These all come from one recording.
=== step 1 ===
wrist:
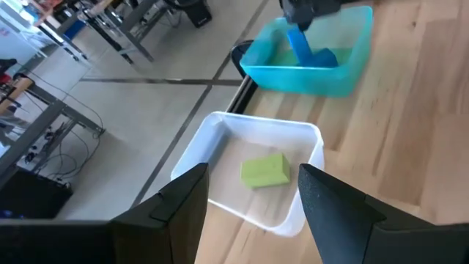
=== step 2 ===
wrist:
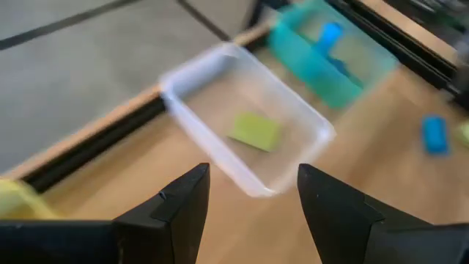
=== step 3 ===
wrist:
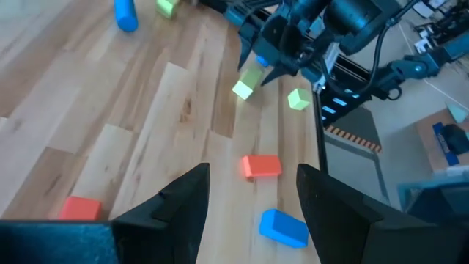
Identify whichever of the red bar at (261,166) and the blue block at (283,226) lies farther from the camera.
The red bar.
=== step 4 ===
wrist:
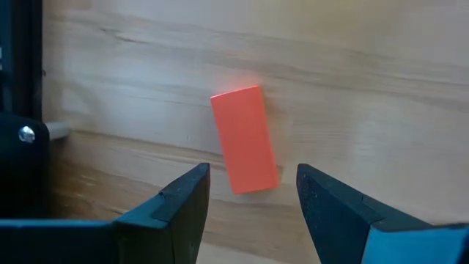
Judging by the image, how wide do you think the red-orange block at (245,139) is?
About 29 millimeters.
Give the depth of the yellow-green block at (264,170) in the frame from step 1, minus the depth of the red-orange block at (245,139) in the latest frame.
177 millimeters.
